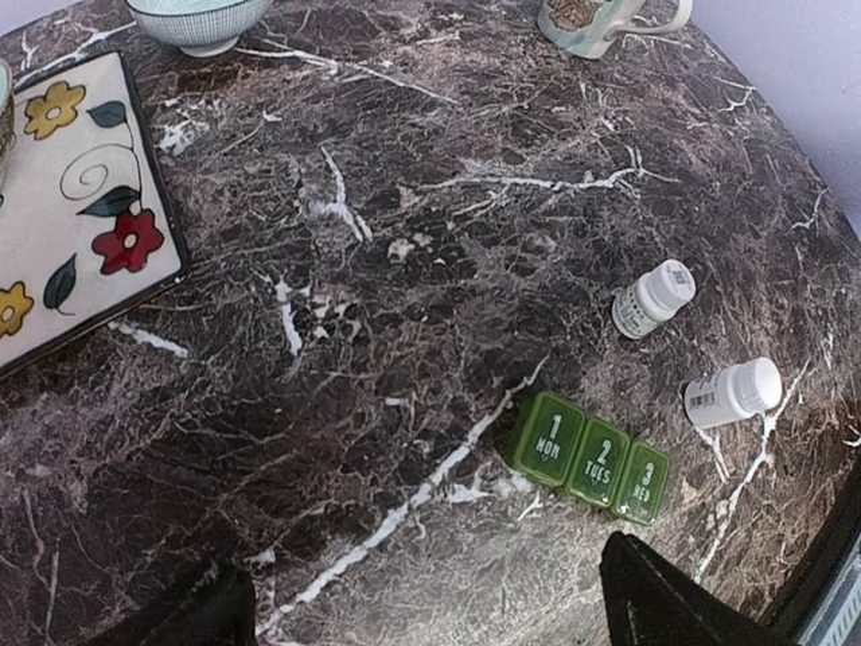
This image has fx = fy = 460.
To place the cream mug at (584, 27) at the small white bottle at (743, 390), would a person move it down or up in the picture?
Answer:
Down.
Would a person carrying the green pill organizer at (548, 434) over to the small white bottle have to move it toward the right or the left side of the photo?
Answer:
Right.
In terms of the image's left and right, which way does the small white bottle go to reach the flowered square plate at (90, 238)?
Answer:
Left.
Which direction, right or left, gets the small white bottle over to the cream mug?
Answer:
Left.
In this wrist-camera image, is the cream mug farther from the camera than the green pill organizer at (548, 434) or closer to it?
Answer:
Farther.
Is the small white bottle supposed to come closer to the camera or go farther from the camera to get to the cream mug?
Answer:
Farther.
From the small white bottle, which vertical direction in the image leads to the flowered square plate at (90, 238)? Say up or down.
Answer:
Up.
